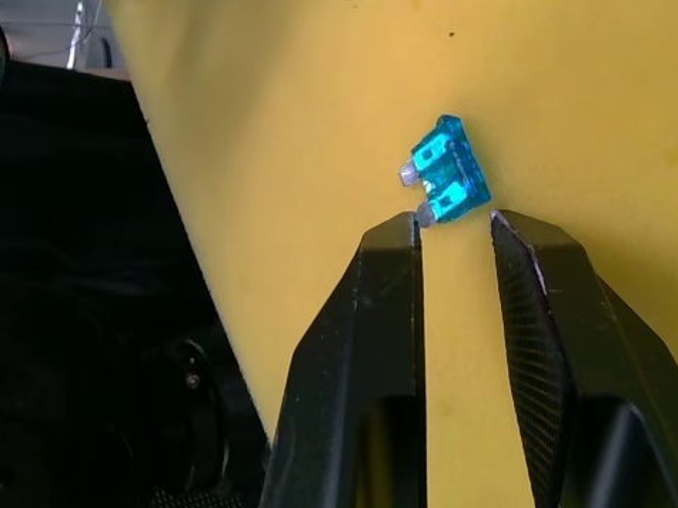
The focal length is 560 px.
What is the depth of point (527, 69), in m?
0.106
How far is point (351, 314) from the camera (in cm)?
6.9
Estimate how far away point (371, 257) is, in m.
0.078
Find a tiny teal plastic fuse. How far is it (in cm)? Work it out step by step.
Position in the image: (448, 171)
Opposite edges: (425, 135), (459, 217)
Span in pixels = √((459 − 425)² + (217 − 135)²) = 89 px
True span ≈ 1.9 cm
Distance from the camera = focal length × true span ÷ span in pixels = 560 × 1.9 ÷ 89 = 12.0 cm
